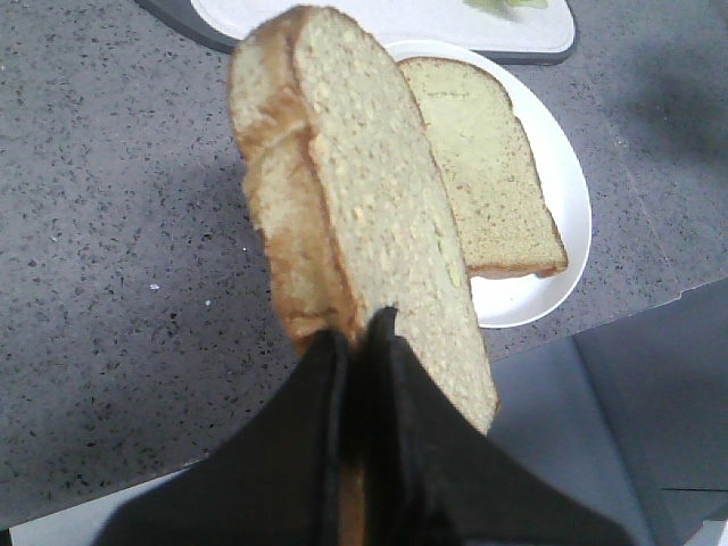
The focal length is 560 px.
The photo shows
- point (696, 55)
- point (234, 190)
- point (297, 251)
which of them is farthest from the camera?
point (696, 55)

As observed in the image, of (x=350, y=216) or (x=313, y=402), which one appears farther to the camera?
(x=350, y=216)

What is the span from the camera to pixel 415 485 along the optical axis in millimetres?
69

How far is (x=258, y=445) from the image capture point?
0.075 m

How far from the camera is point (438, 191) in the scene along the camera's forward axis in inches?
7.04

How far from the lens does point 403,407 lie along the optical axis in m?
0.087

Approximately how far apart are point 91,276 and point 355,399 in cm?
17.6

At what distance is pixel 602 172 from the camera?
0.411 metres

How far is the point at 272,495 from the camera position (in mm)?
61

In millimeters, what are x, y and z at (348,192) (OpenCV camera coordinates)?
(-4, -12, 126)

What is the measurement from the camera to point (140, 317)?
24.6 centimetres

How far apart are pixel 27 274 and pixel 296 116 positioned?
0.175 metres

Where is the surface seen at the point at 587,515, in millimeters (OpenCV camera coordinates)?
(24, 30, 62)

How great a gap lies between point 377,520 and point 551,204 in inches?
12.16

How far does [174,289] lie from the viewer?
10.10 inches

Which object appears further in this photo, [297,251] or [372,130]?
[372,130]

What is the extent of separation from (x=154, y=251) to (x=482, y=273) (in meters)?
0.168

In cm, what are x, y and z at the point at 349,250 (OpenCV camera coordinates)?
(-0.3, 0.1, 12.0)

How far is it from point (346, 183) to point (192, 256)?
16.1 centimetres

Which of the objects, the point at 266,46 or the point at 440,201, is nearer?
the point at 266,46

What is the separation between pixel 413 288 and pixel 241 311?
5.55 inches

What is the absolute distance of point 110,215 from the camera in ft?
0.841

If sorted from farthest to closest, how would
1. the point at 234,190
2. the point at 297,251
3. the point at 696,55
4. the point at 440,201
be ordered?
the point at 696,55, the point at 234,190, the point at 440,201, the point at 297,251
